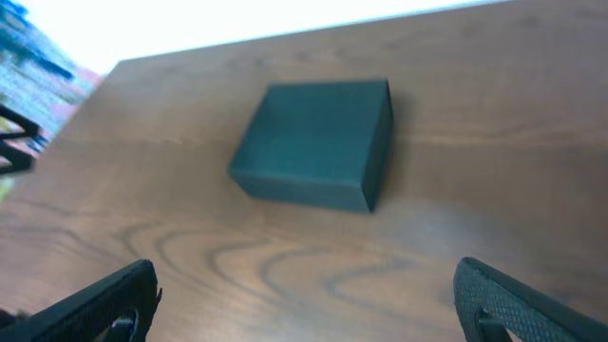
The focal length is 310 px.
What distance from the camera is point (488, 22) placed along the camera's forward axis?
556mm

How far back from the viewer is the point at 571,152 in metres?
0.38

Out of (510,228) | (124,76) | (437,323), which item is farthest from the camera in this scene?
(124,76)

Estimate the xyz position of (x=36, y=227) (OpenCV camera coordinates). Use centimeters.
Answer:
(-57.7, 12.7, 66.6)

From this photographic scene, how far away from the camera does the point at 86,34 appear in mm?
1005

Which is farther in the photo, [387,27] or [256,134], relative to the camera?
[387,27]

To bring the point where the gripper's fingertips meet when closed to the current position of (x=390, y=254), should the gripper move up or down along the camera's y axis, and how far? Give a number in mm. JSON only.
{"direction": "down", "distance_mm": 71}

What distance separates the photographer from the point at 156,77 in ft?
2.87

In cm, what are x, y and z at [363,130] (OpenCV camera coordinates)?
(8.1, -5.0, 40.0)

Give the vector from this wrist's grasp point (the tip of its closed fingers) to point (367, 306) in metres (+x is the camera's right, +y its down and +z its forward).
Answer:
(0.078, 0.126, 0.266)

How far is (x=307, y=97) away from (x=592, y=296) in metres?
0.40

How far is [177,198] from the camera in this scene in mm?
571

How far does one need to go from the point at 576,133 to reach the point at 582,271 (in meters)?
0.18

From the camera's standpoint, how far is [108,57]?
3.494 feet

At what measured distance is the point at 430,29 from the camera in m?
0.60

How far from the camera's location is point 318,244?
42.5 cm

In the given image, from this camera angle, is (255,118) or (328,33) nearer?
(255,118)

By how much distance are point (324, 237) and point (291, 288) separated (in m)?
0.08

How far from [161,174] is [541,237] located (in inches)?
24.58

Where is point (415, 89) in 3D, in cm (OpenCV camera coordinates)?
(19.5, -13.6, 52.4)

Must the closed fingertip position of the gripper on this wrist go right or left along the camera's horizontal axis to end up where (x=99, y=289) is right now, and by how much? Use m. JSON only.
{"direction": "left", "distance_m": 0.050}

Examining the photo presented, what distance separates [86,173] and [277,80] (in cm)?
49.9

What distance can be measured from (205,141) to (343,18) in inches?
16.66

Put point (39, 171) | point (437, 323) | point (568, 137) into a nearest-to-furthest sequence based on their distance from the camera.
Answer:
point (437, 323), point (568, 137), point (39, 171)

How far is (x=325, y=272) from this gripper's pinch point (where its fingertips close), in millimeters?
322

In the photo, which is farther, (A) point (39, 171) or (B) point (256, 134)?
(A) point (39, 171)

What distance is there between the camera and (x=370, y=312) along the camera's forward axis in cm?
35.7
